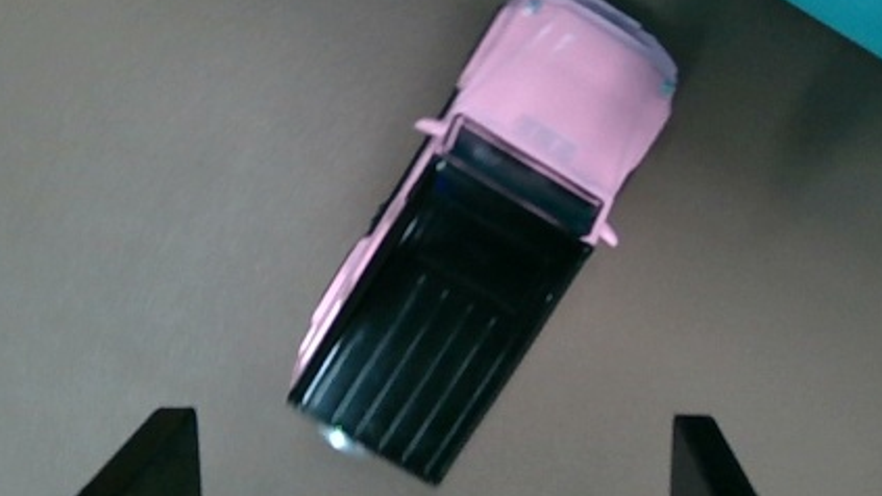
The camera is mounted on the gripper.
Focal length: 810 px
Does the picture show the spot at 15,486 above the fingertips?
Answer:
no
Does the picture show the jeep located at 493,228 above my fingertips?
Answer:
yes
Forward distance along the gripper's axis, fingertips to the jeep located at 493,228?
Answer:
approximately 31 mm
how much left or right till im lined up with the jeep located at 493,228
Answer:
right 11 mm
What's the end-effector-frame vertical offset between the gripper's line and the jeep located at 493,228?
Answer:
up 35 mm
